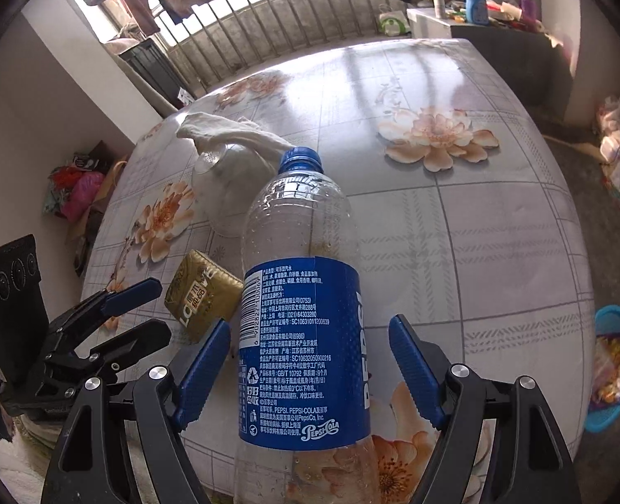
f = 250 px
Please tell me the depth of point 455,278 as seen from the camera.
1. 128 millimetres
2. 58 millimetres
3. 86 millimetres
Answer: 1.
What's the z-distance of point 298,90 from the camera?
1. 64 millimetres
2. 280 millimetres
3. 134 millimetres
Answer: 2.
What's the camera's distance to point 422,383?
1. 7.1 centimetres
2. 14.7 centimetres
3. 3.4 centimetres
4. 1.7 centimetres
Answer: 1.
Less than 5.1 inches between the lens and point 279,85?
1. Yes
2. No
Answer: 2.
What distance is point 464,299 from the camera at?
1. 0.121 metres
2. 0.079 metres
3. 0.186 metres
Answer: 1.
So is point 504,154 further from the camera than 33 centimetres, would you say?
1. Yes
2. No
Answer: 2.
